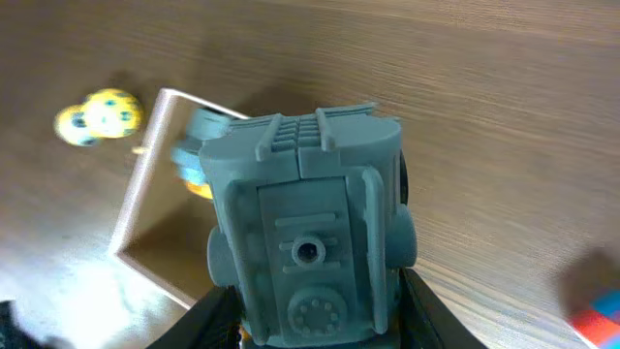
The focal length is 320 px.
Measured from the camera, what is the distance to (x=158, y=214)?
0.37 m

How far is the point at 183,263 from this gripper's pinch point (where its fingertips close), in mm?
295

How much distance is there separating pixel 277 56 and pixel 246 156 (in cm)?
35.6

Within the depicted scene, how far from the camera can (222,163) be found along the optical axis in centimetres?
6.7

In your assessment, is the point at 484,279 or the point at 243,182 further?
the point at 484,279

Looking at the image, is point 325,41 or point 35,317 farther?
point 35,317

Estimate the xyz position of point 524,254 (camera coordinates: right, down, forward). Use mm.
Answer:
(204, 76, 292)

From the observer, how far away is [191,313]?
6.7 centimetres

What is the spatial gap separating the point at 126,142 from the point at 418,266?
437 millimetres

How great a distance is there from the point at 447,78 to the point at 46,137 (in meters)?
0.63

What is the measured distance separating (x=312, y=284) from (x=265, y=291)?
1.1 centimetres

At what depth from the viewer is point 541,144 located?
0.959 feet

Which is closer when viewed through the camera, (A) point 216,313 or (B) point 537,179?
(A) point 216,313

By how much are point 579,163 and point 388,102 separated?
0.18 m

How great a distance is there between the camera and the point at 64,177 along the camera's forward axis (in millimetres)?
512

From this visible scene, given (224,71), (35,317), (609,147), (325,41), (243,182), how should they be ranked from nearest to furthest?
(243,182), (609,147), (325,41), (224,71), (35,317)

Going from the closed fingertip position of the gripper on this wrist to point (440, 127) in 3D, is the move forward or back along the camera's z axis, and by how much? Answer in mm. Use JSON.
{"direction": "forward", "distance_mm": 228}

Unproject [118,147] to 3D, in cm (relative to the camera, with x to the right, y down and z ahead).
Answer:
(-28.6, -3.9, 47.3)

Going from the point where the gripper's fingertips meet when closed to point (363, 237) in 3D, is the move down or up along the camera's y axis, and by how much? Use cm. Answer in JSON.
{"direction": "up", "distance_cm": 2.0}

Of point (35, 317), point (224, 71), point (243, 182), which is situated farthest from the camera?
point (35, 317)

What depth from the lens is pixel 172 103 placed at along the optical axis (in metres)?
0.32

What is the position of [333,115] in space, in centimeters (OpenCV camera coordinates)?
(0.8, -1.8, 9.8)

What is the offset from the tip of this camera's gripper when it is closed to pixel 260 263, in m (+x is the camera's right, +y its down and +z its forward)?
(-0.010, -0.015, -0.024)

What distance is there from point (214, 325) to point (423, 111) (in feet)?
1.03

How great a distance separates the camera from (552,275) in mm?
283

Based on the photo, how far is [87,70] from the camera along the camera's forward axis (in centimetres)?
50.9

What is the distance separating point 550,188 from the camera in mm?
288
